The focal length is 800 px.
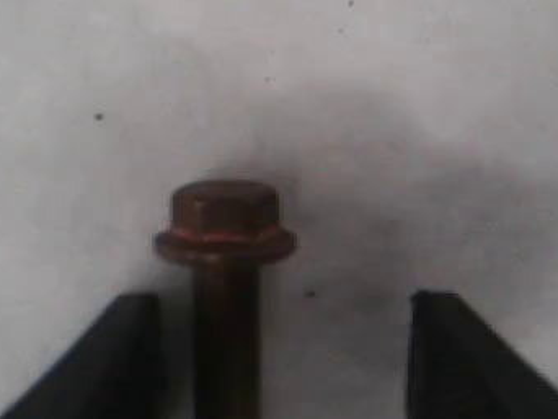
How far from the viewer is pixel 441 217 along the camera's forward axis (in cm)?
13.0

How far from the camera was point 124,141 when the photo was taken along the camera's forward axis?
120mm

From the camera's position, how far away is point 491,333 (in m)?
0.103

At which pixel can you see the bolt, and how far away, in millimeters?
(224, 323), 115 millimeters

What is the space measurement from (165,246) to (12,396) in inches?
1.36

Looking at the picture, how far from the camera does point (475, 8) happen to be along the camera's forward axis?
0.415 feet

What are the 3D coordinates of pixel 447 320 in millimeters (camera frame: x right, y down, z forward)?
(22, 14, 106)

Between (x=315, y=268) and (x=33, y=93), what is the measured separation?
0.050m

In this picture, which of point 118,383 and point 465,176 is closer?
point 118,383

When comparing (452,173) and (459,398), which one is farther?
(452,173)

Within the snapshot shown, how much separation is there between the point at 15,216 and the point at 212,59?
0.122 feet

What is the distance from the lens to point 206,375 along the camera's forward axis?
0.386 ft

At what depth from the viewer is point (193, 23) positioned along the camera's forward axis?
12.0 centimetres

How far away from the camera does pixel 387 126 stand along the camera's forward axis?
0.415 ft

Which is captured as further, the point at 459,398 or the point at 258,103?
the point at 258,103

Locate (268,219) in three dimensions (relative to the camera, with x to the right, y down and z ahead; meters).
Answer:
(-0.001, 0.001, 0.114)

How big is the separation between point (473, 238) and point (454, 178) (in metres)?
0.010

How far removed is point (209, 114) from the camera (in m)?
0.122
